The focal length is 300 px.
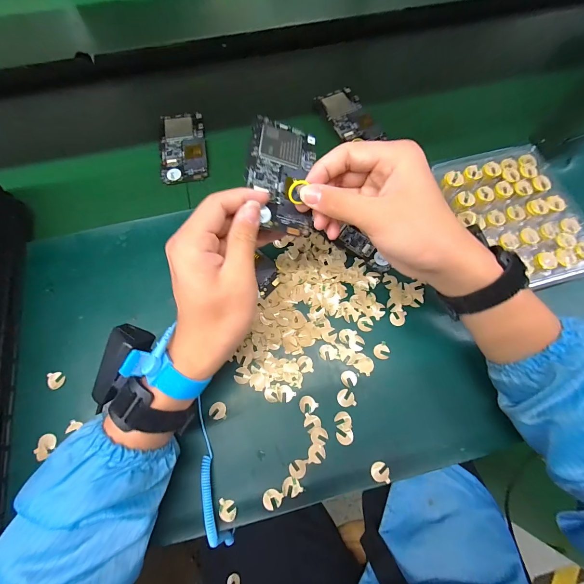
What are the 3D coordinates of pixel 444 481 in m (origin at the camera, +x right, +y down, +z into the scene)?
(0.227, 0.283, 0.442)

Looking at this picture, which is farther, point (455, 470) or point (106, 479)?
point (455, 470)

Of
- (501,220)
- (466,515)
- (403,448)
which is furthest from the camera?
(466,515)

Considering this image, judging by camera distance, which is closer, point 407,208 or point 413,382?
point 407,208

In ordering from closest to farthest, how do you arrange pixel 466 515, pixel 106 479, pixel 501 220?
pixel 106 479 < pixel 501 220 < pixel 466 515

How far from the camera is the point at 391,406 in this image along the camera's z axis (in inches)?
12.39

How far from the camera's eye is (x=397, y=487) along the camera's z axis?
0.46 m

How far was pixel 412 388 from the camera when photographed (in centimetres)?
32.1

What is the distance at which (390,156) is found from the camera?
0.732 ft

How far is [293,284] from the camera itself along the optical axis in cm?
35.1

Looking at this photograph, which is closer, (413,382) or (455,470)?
(413,382)

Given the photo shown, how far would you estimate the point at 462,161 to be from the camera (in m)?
0.37

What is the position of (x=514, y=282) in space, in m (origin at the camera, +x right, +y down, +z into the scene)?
(0.173, -0.007, 0.230)

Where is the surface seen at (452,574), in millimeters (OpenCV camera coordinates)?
(202, 357, 374)

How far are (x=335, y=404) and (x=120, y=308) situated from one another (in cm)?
27.2

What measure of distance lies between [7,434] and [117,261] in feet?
0.67

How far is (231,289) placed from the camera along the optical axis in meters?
0.22

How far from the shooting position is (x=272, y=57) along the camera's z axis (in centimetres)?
87.9

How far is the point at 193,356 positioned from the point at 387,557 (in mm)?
402

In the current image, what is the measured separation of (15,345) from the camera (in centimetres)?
32.3

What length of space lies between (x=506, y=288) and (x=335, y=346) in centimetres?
17.0

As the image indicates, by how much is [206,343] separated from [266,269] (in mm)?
149

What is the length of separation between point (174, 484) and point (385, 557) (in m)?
0.31
